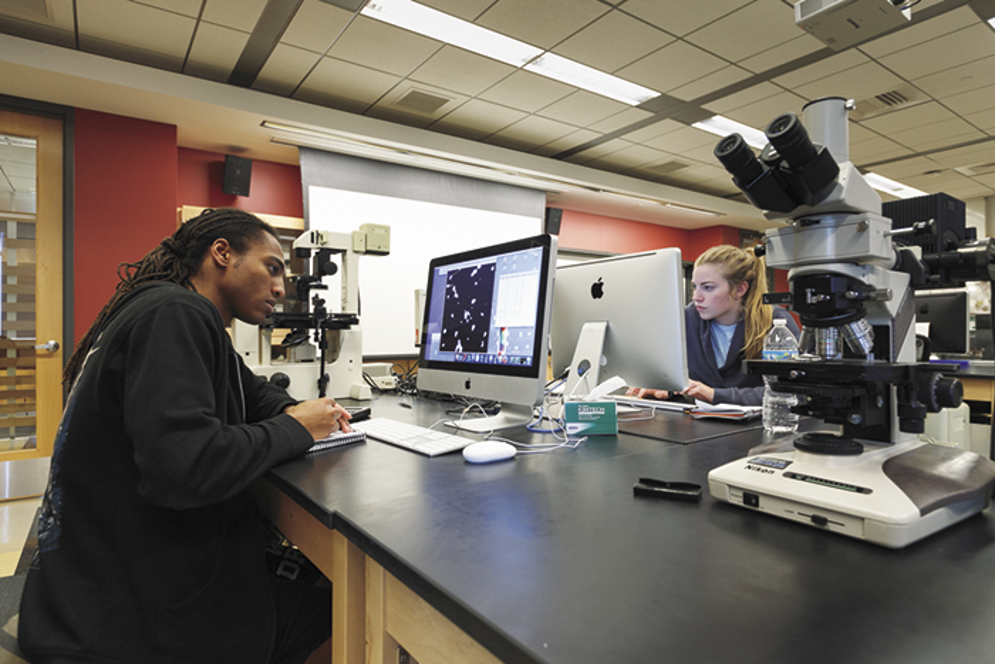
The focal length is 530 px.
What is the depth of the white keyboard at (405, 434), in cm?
120.5
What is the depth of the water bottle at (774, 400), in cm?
144.3
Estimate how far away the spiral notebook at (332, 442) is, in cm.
116.8
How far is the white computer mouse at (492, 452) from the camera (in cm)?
100.1
